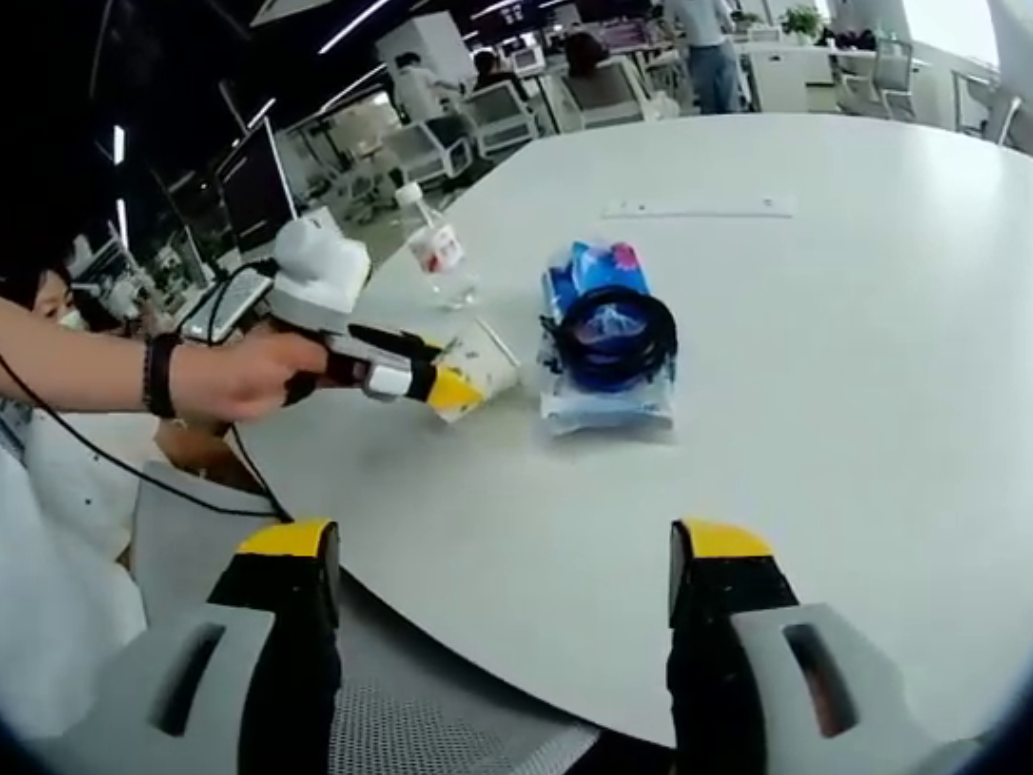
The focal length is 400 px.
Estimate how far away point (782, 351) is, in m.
0.28
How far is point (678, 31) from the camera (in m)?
1.84
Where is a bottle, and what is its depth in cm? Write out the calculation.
Position in the image: (428, 233)
Opposite edges: (413, 256), (455, 235)
Size in the image = √((455 − 413)² + (256 − 235)²) = 47 px
Actual size ≈ 5.9 cm
Depth = focal length × actual size ÷ size in the image = 400 × 5.9 ÷ 47 = 50.2 cm
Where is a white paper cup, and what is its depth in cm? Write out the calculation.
Position in the image: (480, 357)
Opposite edges: (447, 347), (487, 399)
Size in the image = √((487 − 447)² + (399 − 347)²) = 66 px
Actual size ≈ 5.6 cm
Depth = focal length × actual size ÷ size in the image = 400 × 5.6 ÷ 66 = 33.9 cm
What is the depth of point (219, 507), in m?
0.32
